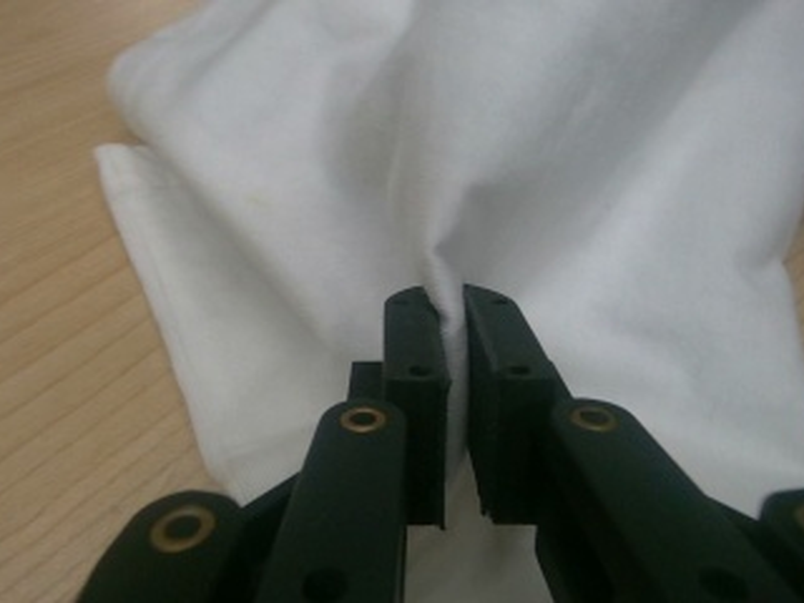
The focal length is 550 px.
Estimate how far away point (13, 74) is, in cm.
19.1
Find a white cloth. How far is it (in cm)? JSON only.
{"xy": [543, 149], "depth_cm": 11.4}
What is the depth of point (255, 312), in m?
0.132
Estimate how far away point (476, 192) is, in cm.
10.6
